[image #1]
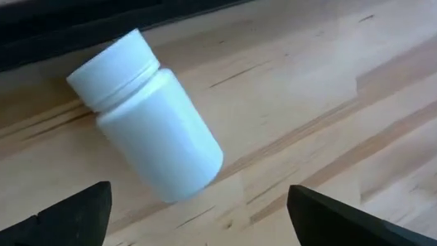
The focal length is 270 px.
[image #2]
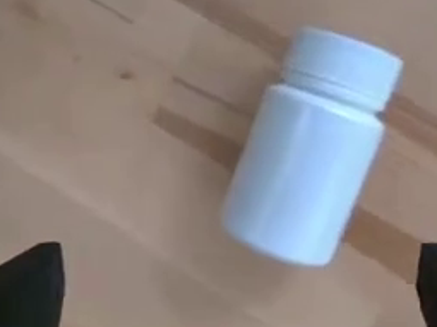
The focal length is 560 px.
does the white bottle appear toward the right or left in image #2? Right.
